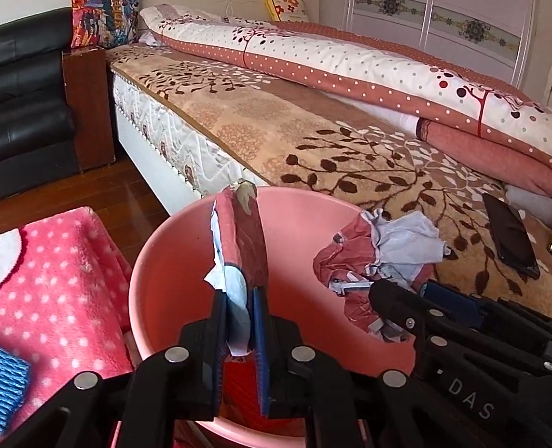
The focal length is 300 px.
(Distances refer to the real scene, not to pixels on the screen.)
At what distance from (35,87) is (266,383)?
5.391 ft

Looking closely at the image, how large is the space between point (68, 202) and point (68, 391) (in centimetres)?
119.3

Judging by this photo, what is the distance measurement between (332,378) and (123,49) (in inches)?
60.31

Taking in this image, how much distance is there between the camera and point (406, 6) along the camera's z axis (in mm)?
1913

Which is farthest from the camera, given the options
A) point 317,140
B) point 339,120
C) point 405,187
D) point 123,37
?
point 123,37

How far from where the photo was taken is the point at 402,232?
6.64 inches

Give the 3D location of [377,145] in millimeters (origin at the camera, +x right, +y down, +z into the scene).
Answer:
(153, -114, 415)

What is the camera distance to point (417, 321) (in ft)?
0.400

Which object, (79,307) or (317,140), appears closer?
(79,307)

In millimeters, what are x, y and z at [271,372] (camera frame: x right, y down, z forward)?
(0, 39, 72)

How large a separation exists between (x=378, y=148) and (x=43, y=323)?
17.60 inches

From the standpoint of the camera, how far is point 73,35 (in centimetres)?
102.0

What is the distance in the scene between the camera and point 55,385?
0.129 m

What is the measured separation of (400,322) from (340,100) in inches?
22.11

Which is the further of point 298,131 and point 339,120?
point 339,120

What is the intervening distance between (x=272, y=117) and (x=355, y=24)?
2.741m

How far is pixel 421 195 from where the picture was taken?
0.340 meters

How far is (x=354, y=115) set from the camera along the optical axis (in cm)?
52.4

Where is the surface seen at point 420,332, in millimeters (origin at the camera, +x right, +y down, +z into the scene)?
(64, 46, 112)

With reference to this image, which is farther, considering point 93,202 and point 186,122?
point 93,202

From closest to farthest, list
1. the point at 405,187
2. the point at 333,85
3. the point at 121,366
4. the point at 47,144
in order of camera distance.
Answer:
the point at 121,366 < the point at 405,187 < the point at 333,85 < the point at 47,144

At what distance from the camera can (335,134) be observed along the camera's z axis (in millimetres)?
443

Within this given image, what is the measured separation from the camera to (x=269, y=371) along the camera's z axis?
7.2 centimetres
